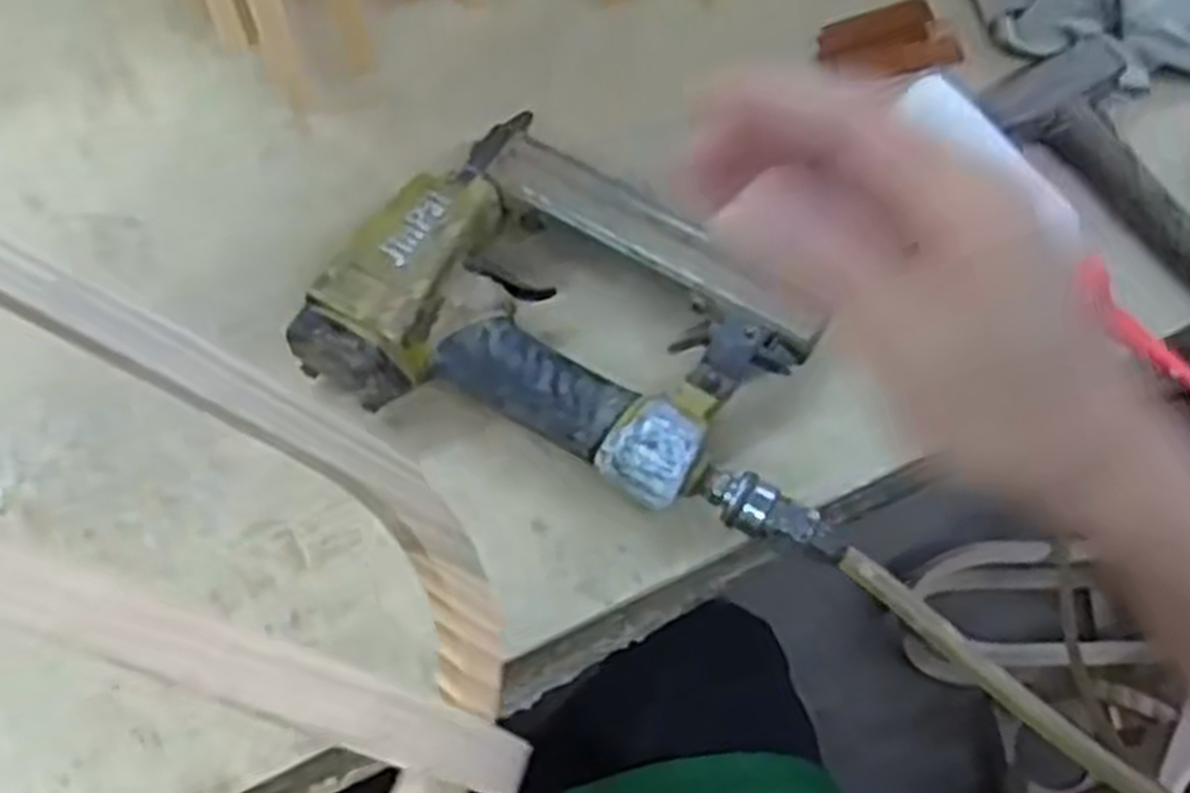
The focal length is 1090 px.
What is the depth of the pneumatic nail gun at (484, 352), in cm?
46.5
